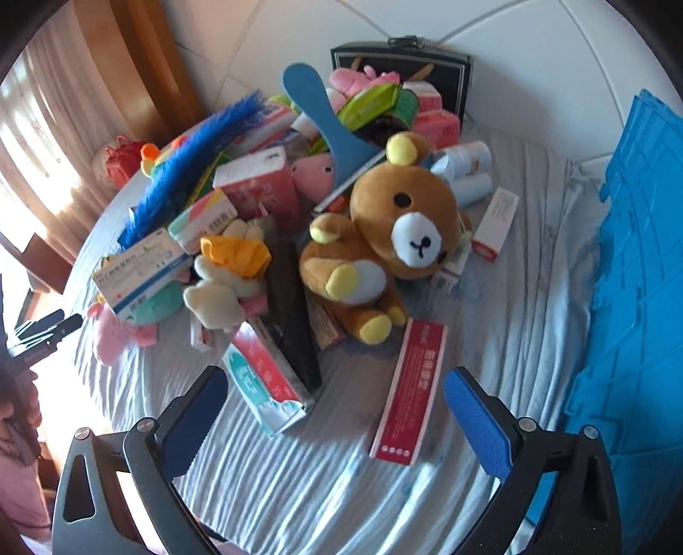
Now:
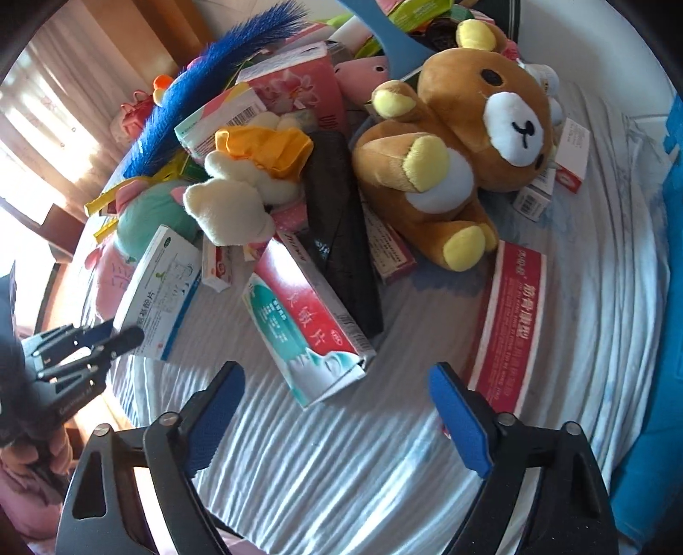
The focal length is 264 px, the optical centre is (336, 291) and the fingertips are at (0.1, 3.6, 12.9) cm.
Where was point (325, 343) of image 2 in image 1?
[281, 394]
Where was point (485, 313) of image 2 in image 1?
[394, 372]
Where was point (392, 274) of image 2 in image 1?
[328, 345]
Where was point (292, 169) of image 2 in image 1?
[257, 273]
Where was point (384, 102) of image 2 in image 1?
[316, 236]
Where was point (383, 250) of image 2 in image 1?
[322, 329]
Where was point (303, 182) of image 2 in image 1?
[265, 281]
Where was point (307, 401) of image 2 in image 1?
[272, 432]
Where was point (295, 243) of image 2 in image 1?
[259, 325]
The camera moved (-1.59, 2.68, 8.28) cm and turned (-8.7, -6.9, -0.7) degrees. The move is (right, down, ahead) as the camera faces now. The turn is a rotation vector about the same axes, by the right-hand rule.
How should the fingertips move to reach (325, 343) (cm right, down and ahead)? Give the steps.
Same point in image 1: (281, 394)
Lens distortion: too large to triangulate
Depth by eye: about 14.6 cm
Right of the camera = (x - centre x) * depth / focal length = (325 - 336) * 14.6 / 264 = -0.6 cm
Down from the camera = (y - centre y) * depth / focal length = (343 - 291) * 14.6 / 264 = 2.9 cm
From the fingertips = (right, down, depth) - fingertips = (-0.6, 2.9, 14.6) - (0.1, 3.6, 12.9) = (-0.7, -0.7, 1.7) cm
Would closing now pinch that exact spot? no
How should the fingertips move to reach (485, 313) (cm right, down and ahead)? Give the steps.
Same point in image 1: (394, 372)
Lens distortion: too large to triangulate
Depth by eye: about 15.3 cm
Right of the camera: about 9.8 cm
Down from the camera: about 1.4 cm
From the fingertips = (right, down, depth) - fingertips = (9.8, 1.4, 15.3) - (0.1, 3.6, 12.9) = (9.7, -2.2, 2.4) cm
Would closing now pinch that exact spot? no
